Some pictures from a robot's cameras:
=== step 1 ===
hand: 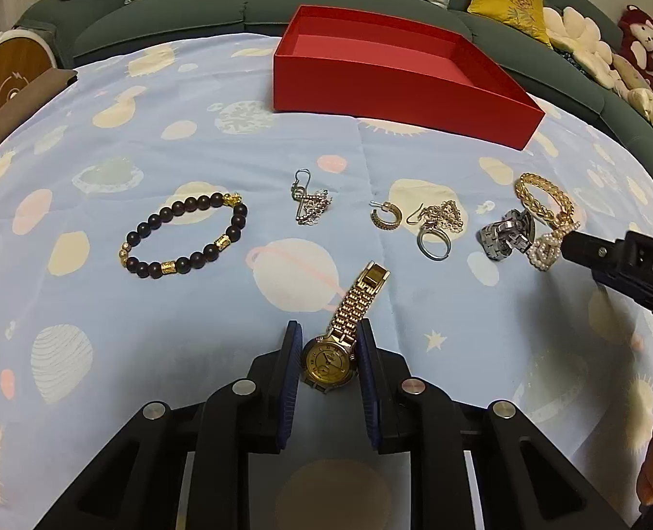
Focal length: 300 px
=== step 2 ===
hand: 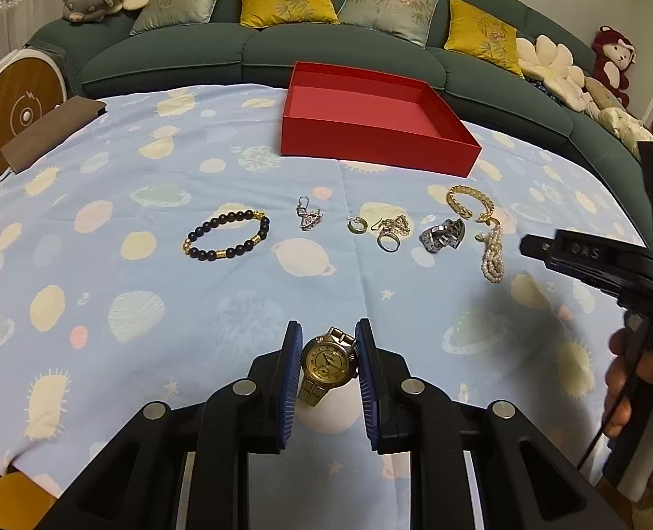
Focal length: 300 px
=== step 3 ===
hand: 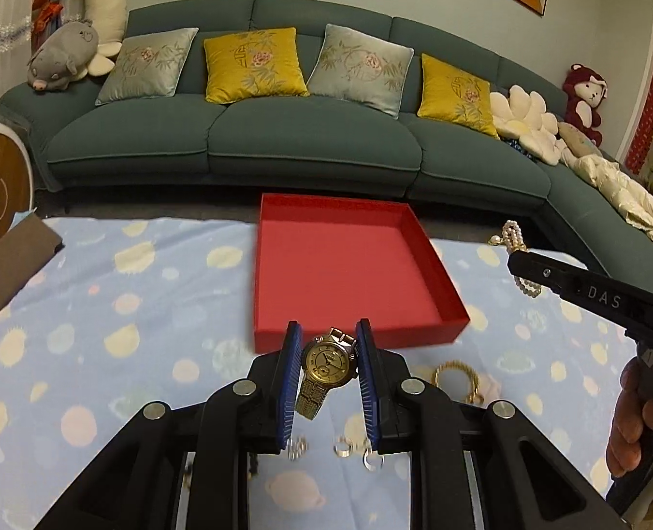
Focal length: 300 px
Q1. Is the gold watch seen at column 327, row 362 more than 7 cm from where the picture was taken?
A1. Yes.

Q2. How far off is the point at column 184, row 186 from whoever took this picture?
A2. 119.2 cm.

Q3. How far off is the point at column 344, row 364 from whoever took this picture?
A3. 10.8 cm.

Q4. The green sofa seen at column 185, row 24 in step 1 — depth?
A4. 60.8 cm.

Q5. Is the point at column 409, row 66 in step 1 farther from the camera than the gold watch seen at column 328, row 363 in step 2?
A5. Yes.

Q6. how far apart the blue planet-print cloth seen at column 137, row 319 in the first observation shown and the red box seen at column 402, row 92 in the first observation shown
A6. 23.0 cm.

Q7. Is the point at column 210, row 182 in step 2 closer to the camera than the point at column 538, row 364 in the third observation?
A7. Yes.

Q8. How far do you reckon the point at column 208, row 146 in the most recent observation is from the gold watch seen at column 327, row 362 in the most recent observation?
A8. 90.0 cm.

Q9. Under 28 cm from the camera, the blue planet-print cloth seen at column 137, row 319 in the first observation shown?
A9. Yes.

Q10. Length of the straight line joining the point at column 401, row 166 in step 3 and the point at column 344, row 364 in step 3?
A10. 93.6 cm.

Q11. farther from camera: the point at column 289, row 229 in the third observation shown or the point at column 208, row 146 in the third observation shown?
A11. The point at column 208, row 146 in the third observation shown.

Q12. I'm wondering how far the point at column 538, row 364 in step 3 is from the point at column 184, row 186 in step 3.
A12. 135.7 cm.

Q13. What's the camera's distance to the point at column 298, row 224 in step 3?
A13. 47.0 cm.

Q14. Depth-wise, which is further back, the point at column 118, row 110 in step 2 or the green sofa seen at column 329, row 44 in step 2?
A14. The green sofa seen at column 329, row 44 in step 2.

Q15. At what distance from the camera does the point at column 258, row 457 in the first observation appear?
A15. 10.0 cm.

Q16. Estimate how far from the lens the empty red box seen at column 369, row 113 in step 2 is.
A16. 42.2 cm.

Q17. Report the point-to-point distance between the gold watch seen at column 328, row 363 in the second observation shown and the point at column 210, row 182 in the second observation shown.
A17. 24.3 cm.

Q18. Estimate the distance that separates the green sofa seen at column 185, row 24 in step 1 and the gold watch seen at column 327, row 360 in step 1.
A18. 100.3 cm.

